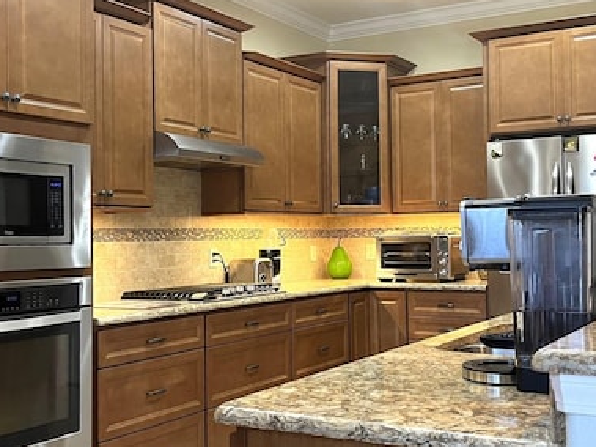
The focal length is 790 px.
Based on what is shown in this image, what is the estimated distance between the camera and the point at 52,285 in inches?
118

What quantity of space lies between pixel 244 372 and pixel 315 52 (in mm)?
2671

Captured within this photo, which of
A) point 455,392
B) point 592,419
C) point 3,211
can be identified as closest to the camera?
point 592,419

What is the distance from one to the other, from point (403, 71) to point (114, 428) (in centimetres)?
341

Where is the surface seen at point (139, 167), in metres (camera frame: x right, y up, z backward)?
(-0.76, 0.27, -3.82)

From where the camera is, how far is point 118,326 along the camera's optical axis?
3.28m

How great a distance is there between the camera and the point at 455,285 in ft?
16.0

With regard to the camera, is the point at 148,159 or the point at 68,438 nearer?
the point at 68,438

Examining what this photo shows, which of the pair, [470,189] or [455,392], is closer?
[455,392]

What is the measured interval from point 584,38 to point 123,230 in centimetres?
282

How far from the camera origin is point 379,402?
1.45 m

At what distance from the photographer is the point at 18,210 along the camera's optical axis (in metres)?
2.91

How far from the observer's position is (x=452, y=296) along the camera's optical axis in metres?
4.87

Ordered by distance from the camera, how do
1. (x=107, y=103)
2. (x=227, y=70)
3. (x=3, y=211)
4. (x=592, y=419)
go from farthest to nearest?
(x=227, y=70) > (x=107, y=103) > (x=3, y=211) > (x=592, y=419)

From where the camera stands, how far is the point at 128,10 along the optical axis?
12.2ft

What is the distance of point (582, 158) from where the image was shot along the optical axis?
14.7ft

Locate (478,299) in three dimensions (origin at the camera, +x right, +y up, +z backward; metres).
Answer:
(1.10, -0.46, -4.78)

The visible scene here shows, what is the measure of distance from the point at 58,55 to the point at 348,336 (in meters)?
2.61

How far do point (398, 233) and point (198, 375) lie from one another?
2.29m

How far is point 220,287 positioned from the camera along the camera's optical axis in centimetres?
432

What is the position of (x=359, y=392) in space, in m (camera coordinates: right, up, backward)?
(0.12, -0.33, -1.53)

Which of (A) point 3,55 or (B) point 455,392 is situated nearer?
(B) point 455,392

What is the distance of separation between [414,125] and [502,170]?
0.87 m
